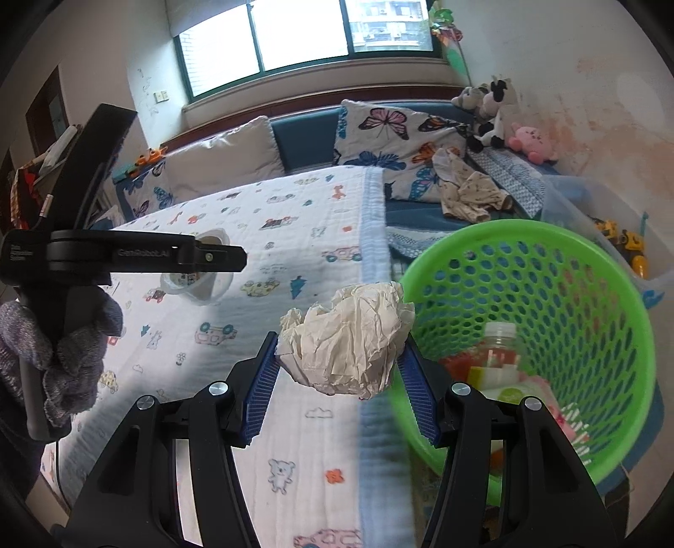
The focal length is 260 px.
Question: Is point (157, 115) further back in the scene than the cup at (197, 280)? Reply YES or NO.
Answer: YES

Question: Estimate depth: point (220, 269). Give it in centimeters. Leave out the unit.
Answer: 16.0

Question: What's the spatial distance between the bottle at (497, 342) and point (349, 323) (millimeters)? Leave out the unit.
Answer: 231

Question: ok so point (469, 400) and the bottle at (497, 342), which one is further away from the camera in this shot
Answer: bottle at (497, 342)

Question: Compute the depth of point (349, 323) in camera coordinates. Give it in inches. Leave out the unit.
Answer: 3.8

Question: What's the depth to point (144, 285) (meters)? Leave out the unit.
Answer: 0.329

